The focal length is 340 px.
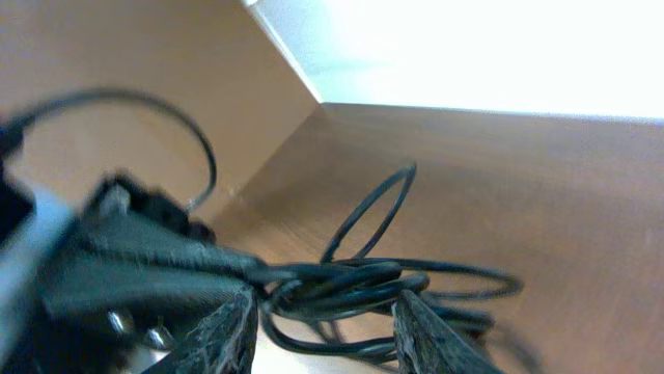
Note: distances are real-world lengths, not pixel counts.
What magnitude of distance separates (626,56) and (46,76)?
1.02m

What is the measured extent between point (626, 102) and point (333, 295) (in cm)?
56.9

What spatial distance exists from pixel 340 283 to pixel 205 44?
0.91 metres

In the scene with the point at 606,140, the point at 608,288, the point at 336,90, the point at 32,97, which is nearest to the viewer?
the point at 608,288

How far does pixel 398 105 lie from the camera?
85.6 cm

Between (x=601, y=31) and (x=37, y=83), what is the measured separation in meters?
1.00

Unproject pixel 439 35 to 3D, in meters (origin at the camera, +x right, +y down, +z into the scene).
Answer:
(0.199, -0.270, 0.606)

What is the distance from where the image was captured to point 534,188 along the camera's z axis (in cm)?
49.5

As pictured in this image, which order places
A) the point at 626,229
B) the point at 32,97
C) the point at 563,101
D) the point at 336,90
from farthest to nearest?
the point at 336,90 → the point at 32,97 → the point at 563,101 → the point at 626,229

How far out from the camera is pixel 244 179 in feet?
3.41

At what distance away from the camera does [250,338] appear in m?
0.09

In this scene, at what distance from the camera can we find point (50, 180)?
0.75 m

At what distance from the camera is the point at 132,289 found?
4.91 inches

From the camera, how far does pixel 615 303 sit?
0.35m

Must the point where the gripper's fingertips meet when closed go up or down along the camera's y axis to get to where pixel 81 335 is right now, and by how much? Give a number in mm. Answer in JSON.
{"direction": "down", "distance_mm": 26}

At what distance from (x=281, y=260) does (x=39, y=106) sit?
1.990ft

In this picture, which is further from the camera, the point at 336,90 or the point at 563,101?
the point at 336,90

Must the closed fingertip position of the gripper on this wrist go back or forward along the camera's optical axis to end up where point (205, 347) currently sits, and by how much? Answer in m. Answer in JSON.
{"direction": "back", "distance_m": 0.033}

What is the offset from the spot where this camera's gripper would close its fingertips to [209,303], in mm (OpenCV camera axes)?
(-48, 12, 39)

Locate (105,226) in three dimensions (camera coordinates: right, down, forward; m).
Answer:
(-0.096, 0.018, 0.144)

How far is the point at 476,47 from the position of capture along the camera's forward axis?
573 mm

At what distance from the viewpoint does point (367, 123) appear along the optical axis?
34.91 inches

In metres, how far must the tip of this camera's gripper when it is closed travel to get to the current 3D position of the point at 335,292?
0.04

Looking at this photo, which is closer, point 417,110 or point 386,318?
point 386,318

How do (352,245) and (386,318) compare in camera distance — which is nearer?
(386,318)

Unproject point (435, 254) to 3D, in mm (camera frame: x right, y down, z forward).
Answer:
(162, 105, 517)
